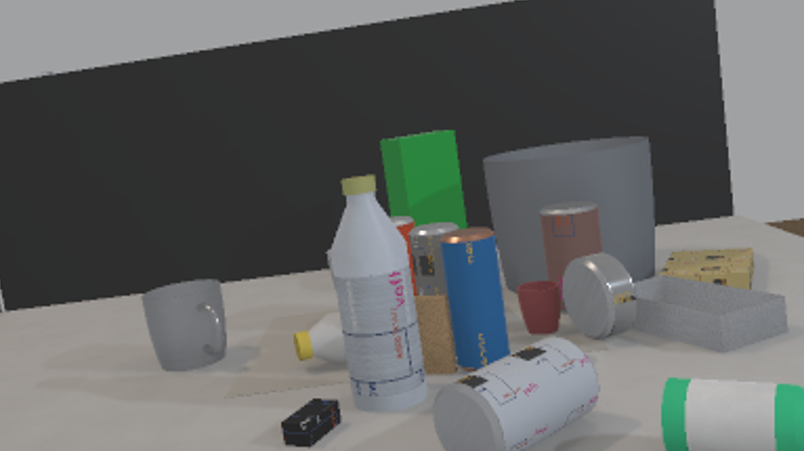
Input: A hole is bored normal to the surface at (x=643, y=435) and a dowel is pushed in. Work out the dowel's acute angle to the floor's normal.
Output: Approx. 0°
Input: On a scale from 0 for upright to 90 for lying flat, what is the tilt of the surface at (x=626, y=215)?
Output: Approx. 3°
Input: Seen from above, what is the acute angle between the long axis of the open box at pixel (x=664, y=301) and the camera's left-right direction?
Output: Approx. 64°
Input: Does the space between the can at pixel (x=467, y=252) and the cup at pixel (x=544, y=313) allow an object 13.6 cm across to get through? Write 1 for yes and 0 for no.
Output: 0
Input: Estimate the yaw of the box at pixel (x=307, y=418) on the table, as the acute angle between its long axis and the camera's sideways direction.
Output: Approx. 65°
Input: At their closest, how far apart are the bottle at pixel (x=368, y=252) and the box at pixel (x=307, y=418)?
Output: Approx. 2.7 cm
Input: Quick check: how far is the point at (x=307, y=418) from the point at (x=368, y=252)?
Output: Approx. 14.8 cm
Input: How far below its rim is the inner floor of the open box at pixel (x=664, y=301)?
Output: Approx. 3.4 cm
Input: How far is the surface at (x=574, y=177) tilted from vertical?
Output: Approx. 1°
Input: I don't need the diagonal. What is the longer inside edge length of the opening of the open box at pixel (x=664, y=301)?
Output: Approx. 15.3 cm
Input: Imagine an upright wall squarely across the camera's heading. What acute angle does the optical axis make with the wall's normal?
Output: Approx. 8°
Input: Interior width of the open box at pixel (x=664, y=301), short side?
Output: Approx. 7.9 cm
